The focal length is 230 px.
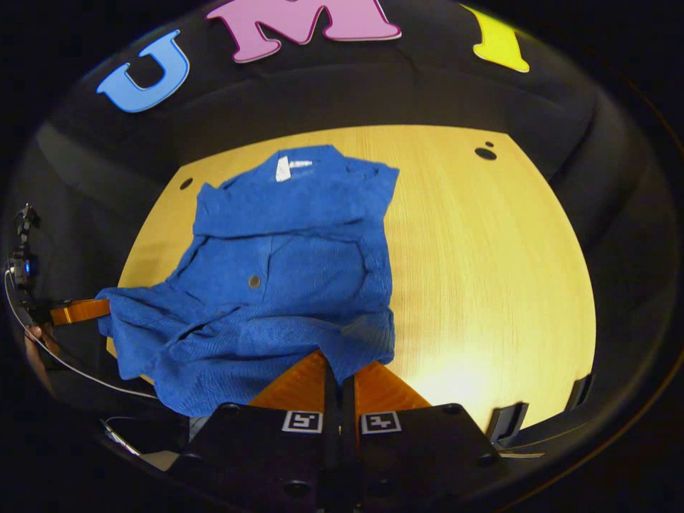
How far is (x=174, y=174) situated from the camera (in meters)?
0.674

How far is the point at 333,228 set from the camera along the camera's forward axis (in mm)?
361

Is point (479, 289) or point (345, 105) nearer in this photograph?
point (479, 289)

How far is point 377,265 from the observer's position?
1.007ft

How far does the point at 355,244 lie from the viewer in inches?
13.42

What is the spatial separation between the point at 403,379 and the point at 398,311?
102mm

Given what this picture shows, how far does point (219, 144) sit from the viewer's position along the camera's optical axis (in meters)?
0.576

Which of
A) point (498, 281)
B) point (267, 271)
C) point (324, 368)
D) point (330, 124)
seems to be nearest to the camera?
point (324, 368)

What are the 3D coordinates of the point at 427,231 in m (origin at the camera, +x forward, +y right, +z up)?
(0.341, 0.134, 0.046)

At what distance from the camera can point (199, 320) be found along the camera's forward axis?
0.984 ft

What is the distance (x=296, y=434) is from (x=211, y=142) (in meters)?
0.805

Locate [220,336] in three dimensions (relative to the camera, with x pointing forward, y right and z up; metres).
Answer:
(0.268, -0.169, -0.126)

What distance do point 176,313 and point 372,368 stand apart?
0.374 m

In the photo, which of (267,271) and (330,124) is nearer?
(267,271)

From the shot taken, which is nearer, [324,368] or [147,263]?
[324,368]

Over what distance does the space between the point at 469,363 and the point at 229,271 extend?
0.410 meters

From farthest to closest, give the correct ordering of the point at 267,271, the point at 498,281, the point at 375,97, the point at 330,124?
1. the point at 330,124
2. the point at 375,97
3. the point at 267,271
4. the point at 498,281

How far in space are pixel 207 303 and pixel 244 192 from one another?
0.297m

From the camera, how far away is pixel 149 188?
0.625m

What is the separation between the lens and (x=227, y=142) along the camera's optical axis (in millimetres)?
569

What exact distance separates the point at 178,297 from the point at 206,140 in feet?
1.825

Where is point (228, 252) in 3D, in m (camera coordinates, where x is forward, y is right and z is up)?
(0.392, -0.213, 0.009)

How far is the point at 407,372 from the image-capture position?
0.241 m
